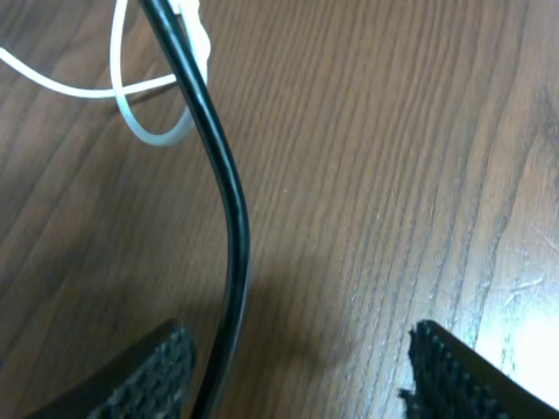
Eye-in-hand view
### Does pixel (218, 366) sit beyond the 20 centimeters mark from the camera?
Nope

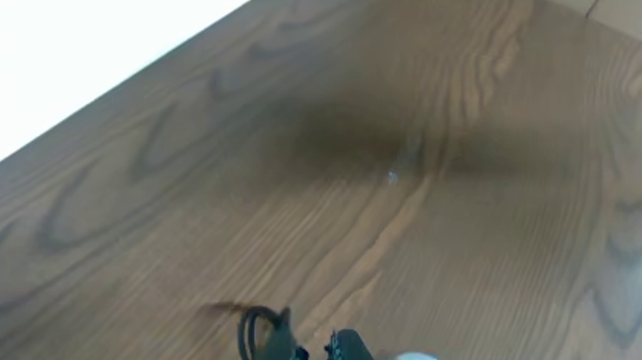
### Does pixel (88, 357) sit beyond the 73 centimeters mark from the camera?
Nope

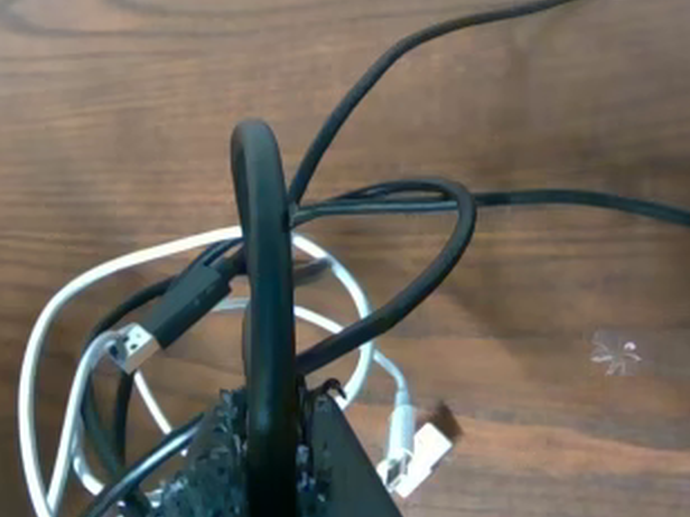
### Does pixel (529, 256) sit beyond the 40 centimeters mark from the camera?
Nope

